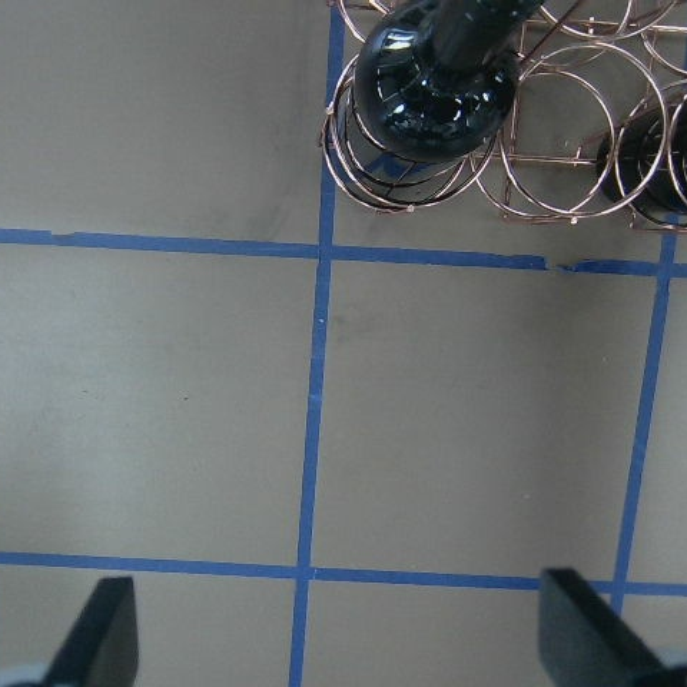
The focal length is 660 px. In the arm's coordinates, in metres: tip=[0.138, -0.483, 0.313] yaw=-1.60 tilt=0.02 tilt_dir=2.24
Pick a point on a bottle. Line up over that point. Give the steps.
Bottle: pixel (438, 65)
Spot straight below the gripper: (307, 380)
Offset right in the image ≈ 0.048 m
Offset up in the image ≈ 0.153 m
Image right, in the arm's axes = (cos(yaw), sin(yaw)) = (cos(-1.60), sin(-1.60)) = (-0.029, -1.000)
Image up, in the arm's axes = (-sin(yaw), cos(yaw)) = (1.000, -0.029)
Move = offset right · image right + offset up · image up = 0.048 · (-0.029, -1.000) + 0.153 · (1.000, -0.029) = (0.152, -0.052) m
Target = tip + move = (0.138, -0.483) + (0.152, -0.052) = (0.290, -0.535) m
Distance to move = √(0.152² + (-0.052)²) = 0.161 m
Already lined up (within 0.02 m)? 0.161 ≥ 0.02, so no
